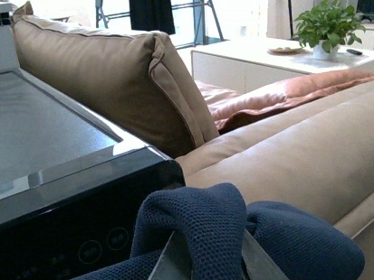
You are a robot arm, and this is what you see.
- The tan sofa seen at (313, 153) to the dark navy clothes seen at (195, 217), how far, in centimetres? Return JSON.
- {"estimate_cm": 51.7}
- The tan sofa seen at (313, 153) and the surface at (310, 274): which of them is farther from the lens? Return JSON.
- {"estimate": "tan sofa seen at (313, 153)"}
- Pick the farther one: the surface at (12, 47) or the dark navy clothes seen at (195, 217). Return JSON.
- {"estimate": "surface at (12, 47)"}
- For this image, is the surface at (50, 55) less than 200 cm away from the camera? Return JSON.
- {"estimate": true}
- Estimate the real-world distance between the surface at (12, 47) and the surface at (187, 128). In centimetres, please. Return JSON.
- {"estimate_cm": 36.4}
- i need the depth for the surface at (111, 90)
In centimetres, please. Return JSON.
- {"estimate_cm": 68.8}
